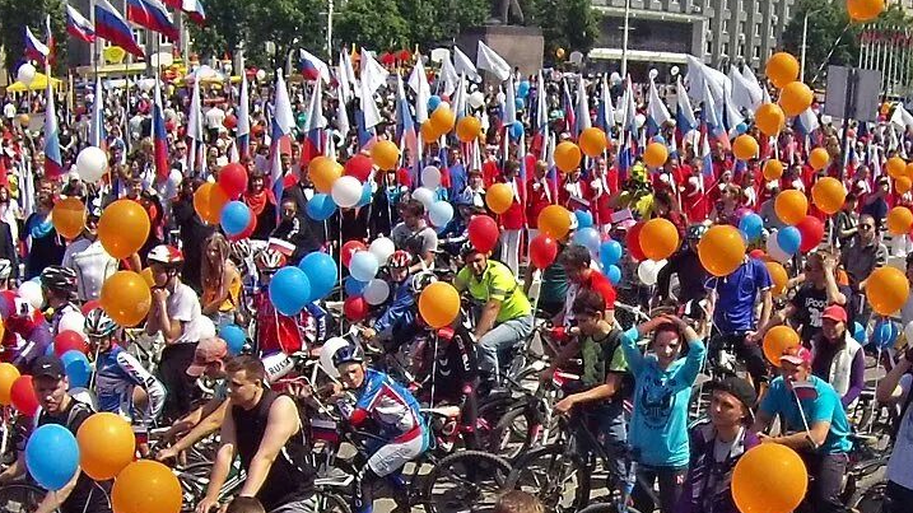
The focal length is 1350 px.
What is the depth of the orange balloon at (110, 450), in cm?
596.5
